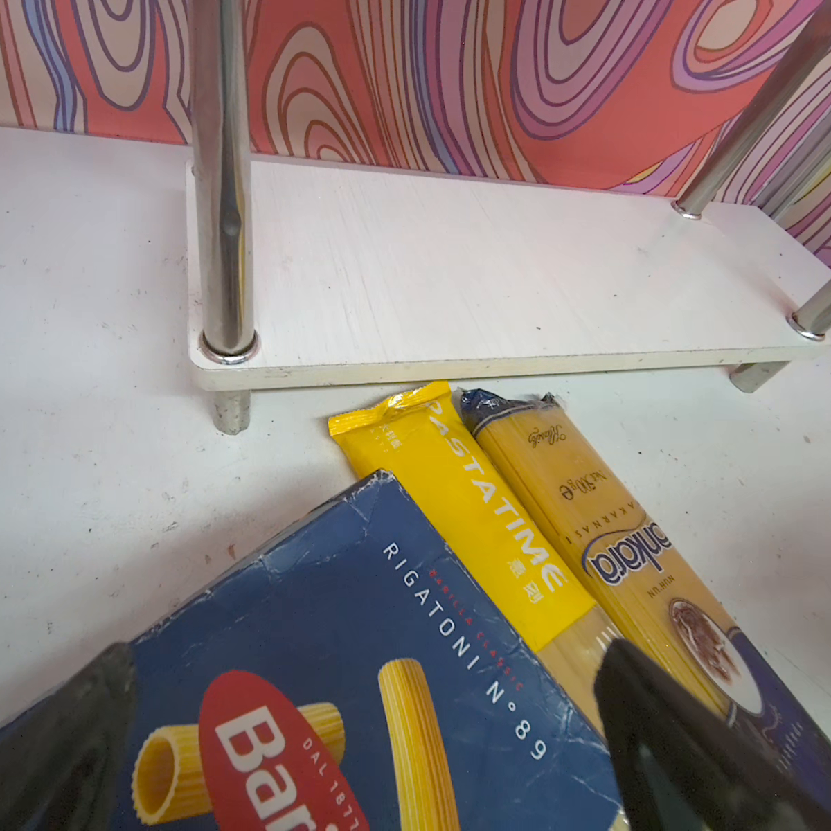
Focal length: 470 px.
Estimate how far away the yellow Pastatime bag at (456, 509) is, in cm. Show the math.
Physical size: about 15.7 cm
Edge pixels: (383, 401), (546, 643)
Size in pixels = sqrt((546 - 383)^2 + (643 - 401)^2) = 292 px
Depth = focal length * physical size / size in pixels = 470 * 15.7 / 292 = 25.3 cm
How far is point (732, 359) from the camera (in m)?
0.351
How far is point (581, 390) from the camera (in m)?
0.380
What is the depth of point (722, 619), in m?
0.264
